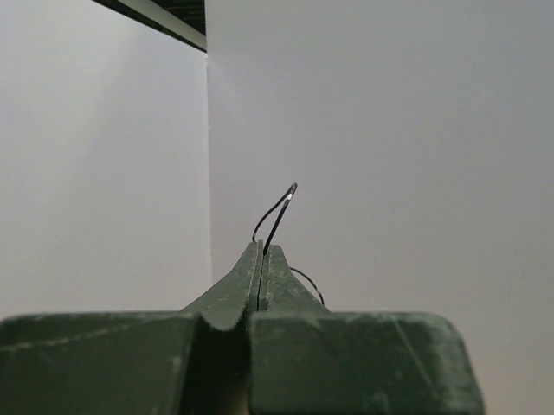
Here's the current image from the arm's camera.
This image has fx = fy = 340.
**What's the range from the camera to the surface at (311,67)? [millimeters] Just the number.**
568

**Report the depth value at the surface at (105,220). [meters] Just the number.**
0.497

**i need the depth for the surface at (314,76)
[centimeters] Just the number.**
56.7

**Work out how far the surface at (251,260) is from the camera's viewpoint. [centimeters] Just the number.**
12.0

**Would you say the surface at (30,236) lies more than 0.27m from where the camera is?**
Yes

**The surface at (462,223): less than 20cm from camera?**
No

